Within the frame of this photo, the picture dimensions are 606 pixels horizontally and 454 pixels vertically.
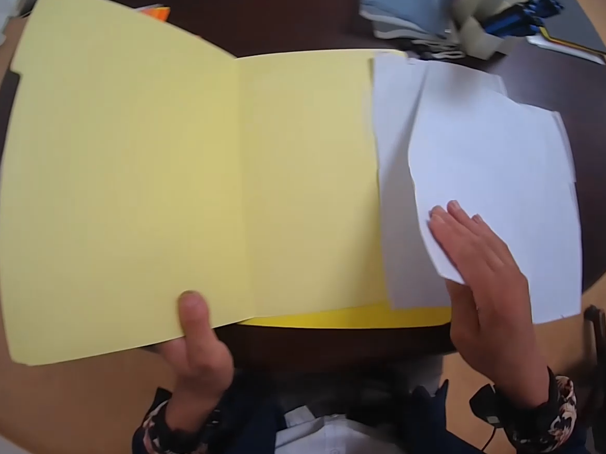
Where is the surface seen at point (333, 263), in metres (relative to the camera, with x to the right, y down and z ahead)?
(0.031, 0.037, 0.323)

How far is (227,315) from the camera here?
0.293 m

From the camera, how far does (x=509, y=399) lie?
22.0cm

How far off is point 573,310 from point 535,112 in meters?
0.281

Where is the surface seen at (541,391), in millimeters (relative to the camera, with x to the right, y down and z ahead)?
(218, 153, 202)

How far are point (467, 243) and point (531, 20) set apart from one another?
0.262m

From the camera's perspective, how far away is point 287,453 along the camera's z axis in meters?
0.312

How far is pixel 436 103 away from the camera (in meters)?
0.320

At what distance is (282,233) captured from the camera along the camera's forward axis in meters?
0.322

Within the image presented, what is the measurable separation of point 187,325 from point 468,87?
40.1 cm

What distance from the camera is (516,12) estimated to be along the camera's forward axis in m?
0.231

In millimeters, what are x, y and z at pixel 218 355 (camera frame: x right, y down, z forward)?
(-66, 100, 228)

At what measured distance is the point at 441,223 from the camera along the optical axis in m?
0.242

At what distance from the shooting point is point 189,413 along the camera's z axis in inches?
9.99

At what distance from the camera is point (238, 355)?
43.3 centimetres
